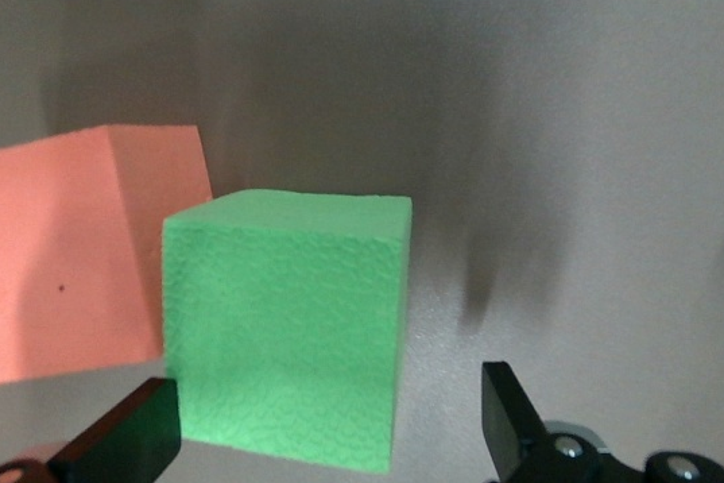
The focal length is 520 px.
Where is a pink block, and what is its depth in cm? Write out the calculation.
Location: (45, 228)
Edges: (53, 137), (91, 369)
Size in pixels = √((91 - 53)² + (369 - 137)²) = 235 px
Physical size ≈ 6.0 cm
Depth = focal length · physical size / size in pixels = 520 · 6.0 / 235 = 13.3 cm
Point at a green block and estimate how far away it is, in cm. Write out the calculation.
Location: (285, 283)
Edges: (165, 320), (401, 335)
Size in pixels = √((401 - 165)² + (335 - 320)²) = 236 px
Physical size ≈ 5.8 cm
Depth = focal length · physical size / size in pixels = 520 · 5.8 / 236 = 12.8 cm
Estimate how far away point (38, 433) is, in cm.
19.9
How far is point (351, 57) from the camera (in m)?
0.179
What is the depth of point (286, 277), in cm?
12.5
